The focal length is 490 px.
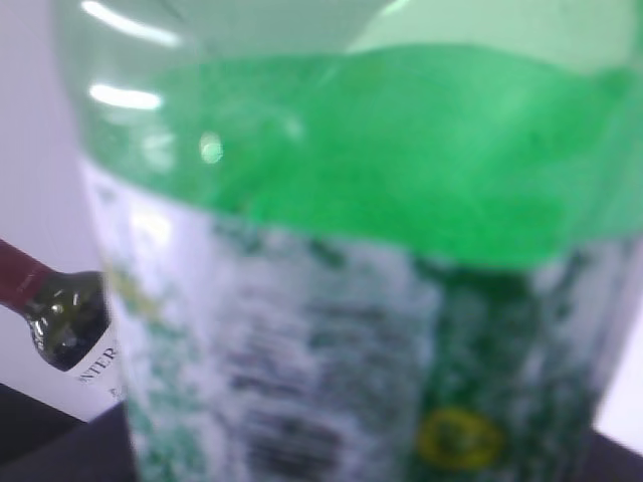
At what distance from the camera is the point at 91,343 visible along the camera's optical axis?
11.21 inches

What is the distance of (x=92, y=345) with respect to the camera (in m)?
0.285

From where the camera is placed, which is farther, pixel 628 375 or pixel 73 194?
pixel 73 194

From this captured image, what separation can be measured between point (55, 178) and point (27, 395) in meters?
0.260

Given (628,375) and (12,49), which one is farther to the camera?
(12,49)

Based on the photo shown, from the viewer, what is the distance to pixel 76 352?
28.4cm

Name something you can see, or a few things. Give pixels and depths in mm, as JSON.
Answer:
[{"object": "dark bottle", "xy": [55, 314], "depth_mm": 283}]

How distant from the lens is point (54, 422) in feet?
1.821

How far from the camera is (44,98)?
1.340 ft

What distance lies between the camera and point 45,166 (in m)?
0.433

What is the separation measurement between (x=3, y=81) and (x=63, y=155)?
0.070 m

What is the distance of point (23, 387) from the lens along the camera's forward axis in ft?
1.741

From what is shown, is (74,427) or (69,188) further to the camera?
(74,427)

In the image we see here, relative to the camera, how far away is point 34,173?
1.425ft

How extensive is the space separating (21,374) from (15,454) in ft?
0.348

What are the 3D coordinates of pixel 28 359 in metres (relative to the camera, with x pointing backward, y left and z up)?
(-0.516, 0.307, -0.138)

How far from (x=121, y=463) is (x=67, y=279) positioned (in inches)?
10.41

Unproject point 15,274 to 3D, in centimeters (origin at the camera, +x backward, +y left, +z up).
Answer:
(-27.7, 17.3, -2.7)
